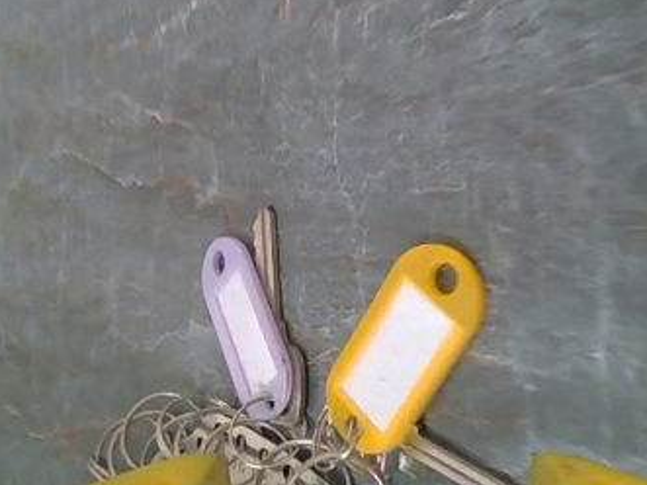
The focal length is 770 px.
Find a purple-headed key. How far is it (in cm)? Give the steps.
Position in the image: (255, 349)
Endpoints: (216, 242), (277, 415)
Size in the image = √((277 - 216)² + (415 - 242)²) = 183 px
True size ≈ 4.8 cm
Distance = focal length × true size / size in the image = 770 × 4.8 / 183 = 20.2 cm
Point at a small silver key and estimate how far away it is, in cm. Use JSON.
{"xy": [266, 221], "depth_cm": 19.0}
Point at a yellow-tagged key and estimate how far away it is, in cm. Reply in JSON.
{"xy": [423, 315], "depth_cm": 15.2}
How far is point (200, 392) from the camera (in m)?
0.211
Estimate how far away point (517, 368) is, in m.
0.143
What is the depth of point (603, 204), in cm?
13.1
